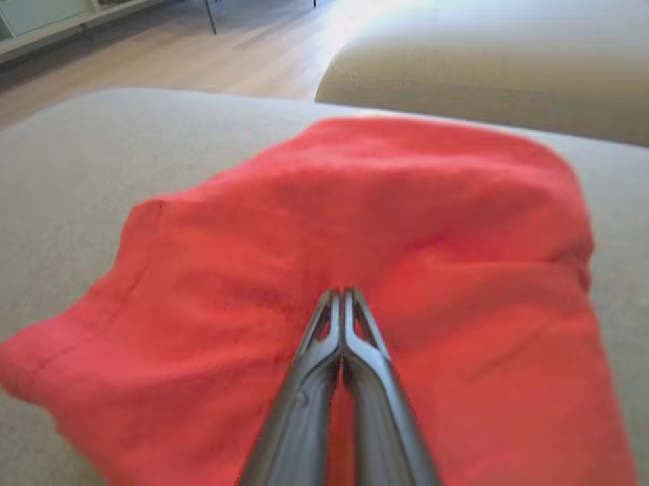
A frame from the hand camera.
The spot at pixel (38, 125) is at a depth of 0.3 m.
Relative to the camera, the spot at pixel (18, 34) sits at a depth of 1.6 m.
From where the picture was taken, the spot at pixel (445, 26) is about 0.5 m away.
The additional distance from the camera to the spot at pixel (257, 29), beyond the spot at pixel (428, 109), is 1.5 m.
